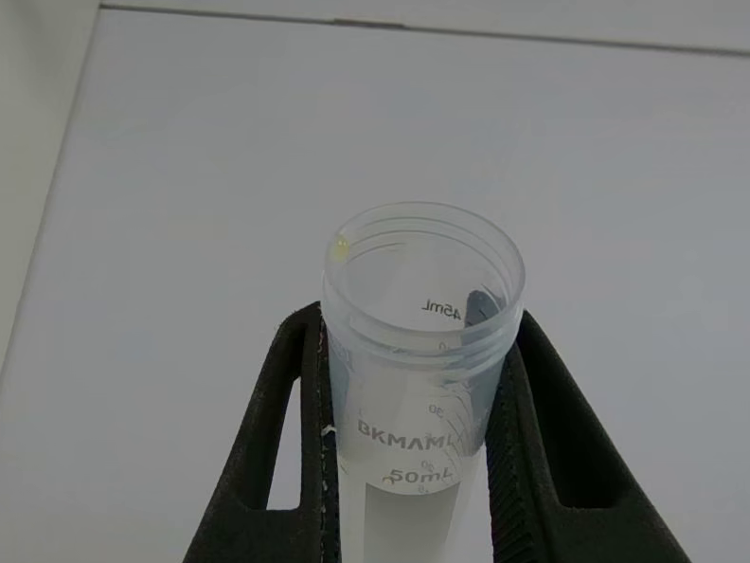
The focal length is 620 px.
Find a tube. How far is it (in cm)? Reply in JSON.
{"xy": [421, 281], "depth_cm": 16.1}
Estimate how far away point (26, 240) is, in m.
0.343
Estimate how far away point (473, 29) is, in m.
0.382
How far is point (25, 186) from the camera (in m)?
0.339
